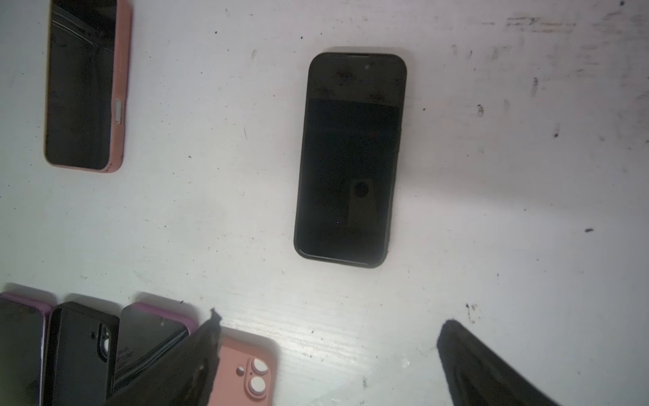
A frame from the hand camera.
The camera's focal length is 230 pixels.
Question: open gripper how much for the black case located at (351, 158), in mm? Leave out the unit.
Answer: 76

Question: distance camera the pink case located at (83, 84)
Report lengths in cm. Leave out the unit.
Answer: 20.3

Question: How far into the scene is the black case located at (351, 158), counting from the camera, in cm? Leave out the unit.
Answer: 17.9

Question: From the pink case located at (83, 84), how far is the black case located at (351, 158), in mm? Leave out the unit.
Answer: 246

